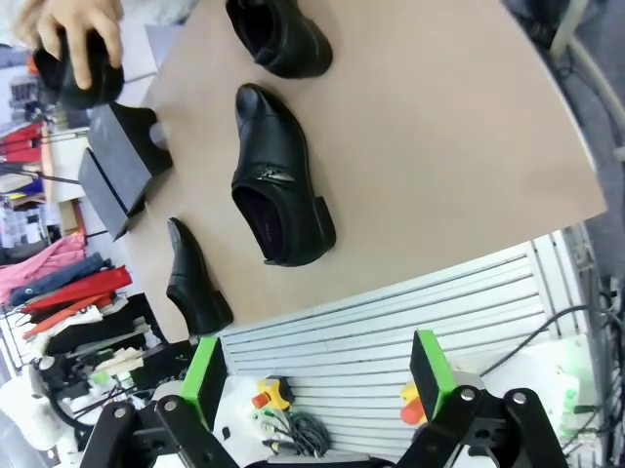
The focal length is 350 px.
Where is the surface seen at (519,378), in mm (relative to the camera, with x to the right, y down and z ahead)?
(308, 204, 437)

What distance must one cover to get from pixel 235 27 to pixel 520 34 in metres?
0.336

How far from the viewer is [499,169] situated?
0.312m

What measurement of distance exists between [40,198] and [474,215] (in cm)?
612.2

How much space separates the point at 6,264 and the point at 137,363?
1.065 meters

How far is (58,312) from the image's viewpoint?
168.4cm

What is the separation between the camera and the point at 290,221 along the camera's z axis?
16.87 inches

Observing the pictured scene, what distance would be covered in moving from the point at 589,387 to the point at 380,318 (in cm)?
39.7

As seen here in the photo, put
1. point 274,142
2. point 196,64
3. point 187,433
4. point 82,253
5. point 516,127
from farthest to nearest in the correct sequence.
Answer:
point 82,253 > point 196,64 > point 274,142 > point 516,127 > point 187,433

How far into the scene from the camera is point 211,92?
0.572 meters

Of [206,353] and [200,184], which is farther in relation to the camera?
[200,184]

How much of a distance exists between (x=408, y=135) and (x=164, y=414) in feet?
1.176

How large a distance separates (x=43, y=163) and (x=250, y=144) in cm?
347.8

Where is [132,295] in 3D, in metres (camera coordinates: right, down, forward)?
(-1.161, 0.350, 2.079)

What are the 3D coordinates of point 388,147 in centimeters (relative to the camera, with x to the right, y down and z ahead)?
(8.7, -10.8, 39.0)

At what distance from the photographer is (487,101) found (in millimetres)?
299

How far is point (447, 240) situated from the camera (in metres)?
0.372

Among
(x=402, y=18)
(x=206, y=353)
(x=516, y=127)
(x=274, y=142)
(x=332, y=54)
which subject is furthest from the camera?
(x=274, y=142)

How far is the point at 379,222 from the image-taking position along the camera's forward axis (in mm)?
427

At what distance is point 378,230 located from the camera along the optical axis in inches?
16.98

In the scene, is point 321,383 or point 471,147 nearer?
point 471,147

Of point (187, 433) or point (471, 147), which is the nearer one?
point (187, 433)

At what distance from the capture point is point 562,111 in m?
0.252
